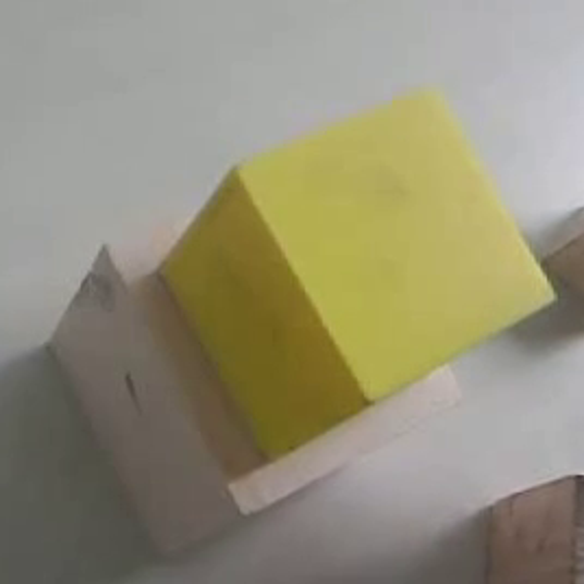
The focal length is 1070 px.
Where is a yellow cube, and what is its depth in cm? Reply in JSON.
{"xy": [358, 253], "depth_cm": 23.7}
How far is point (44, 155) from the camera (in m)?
0.368
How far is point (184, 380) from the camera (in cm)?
27.8
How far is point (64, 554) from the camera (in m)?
0.332
